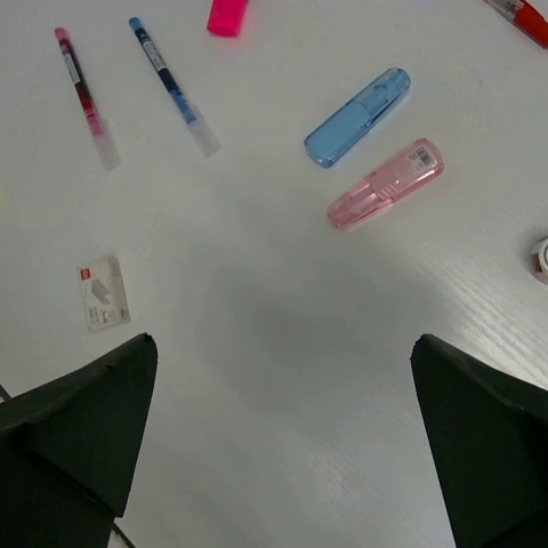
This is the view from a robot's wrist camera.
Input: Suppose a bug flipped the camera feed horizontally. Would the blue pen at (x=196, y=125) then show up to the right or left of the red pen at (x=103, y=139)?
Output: left
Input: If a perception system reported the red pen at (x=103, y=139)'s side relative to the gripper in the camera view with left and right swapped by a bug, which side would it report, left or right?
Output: right
